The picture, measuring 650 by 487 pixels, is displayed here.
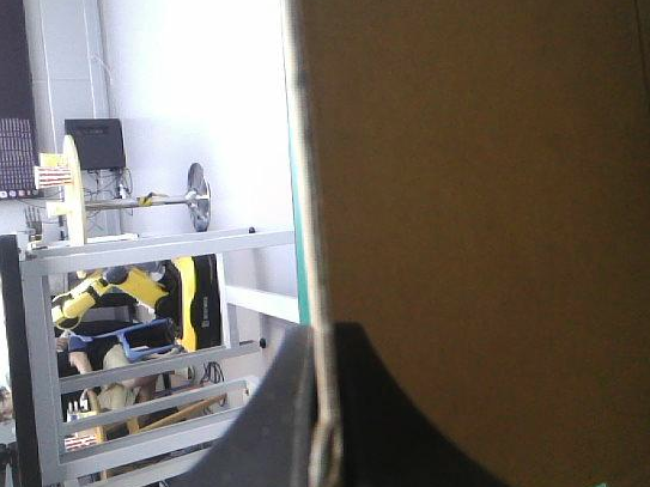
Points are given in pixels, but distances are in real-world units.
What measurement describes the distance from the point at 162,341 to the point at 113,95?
2.674 m

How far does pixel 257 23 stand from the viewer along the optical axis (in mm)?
2616

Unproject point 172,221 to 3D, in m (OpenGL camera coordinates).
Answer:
(-1.013, 0.145, -3.937)

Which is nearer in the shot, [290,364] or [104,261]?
[290,364]

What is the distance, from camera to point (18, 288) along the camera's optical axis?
1.478m

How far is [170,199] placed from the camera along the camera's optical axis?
142.90 inches

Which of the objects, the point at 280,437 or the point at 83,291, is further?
the point at 83,291

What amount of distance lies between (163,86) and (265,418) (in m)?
4.145

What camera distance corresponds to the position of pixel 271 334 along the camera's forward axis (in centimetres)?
274.8

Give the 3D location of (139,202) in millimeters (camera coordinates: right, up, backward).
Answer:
(-1095, 242, -3485)

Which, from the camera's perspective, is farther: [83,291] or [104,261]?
[83,291]

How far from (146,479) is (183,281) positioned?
1.520 m

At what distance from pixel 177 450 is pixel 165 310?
169.6cm

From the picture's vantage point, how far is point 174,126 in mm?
3842

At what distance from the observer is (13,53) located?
4921 millimetres

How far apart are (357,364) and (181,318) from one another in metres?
3.340

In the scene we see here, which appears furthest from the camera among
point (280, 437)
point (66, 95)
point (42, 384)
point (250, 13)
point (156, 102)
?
point (66, 95)

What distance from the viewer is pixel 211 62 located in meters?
3.158

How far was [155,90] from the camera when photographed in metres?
4.114

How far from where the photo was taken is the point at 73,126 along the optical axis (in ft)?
16.166

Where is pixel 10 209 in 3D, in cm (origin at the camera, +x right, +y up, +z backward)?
(-262.7, 28.3, -495.4)

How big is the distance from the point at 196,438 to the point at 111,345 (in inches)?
77.68

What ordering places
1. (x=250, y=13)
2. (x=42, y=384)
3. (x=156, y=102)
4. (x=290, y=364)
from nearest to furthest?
(x=290, y=364) < (x=42, y=384) < (x=250, y=13) < (x=156, y=102)
